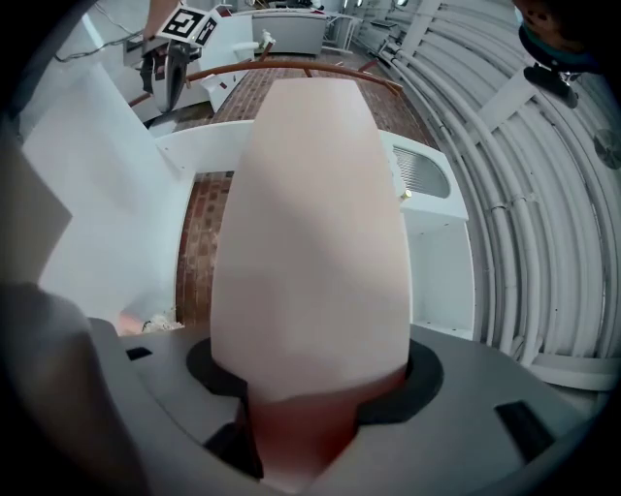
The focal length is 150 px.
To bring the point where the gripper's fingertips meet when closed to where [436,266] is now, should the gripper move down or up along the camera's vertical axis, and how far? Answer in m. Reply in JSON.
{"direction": "down", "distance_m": 0.038}

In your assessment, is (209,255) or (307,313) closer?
(307,313)

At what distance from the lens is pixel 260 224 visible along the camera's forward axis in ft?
0.253

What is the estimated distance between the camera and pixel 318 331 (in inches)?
2.69

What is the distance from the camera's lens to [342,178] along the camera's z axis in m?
0.086

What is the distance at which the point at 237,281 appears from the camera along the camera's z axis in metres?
0.069

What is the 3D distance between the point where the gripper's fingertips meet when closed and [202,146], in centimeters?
65.4

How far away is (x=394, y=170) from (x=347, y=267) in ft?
1.378

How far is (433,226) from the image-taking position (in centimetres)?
44.6

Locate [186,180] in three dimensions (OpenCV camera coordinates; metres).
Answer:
(-0.571, -0.291, 0.517)

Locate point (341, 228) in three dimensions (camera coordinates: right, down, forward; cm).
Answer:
(1.6, -0.9, 7.9)

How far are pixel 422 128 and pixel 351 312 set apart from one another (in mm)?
1790

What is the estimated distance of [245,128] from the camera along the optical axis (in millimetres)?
377

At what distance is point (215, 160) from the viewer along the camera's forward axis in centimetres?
49.3

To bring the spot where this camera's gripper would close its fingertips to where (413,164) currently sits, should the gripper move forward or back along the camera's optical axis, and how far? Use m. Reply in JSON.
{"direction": "forward", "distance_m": 0.289}

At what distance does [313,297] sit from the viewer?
0.072 metres

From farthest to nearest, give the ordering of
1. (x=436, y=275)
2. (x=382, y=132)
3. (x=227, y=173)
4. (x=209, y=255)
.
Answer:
(x=227, y=173) → (x=209, y=255) → (x=436, y=275) → (x=382, y=132)

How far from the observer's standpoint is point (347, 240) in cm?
7.8

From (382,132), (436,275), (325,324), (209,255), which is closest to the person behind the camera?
(325,324)

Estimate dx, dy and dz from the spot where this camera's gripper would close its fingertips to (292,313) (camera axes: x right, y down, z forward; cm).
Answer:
(-0.3, -1.8, -3.7)

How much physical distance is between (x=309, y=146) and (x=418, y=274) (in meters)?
0.683

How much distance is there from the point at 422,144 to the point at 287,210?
0.661 meters

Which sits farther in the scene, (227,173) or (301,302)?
(227,173)

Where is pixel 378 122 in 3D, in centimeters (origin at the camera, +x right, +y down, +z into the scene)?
(50.8, -93.2, 87.4)

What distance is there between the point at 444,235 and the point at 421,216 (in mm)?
209

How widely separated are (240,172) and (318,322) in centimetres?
9.9

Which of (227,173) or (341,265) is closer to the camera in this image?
(341,265)
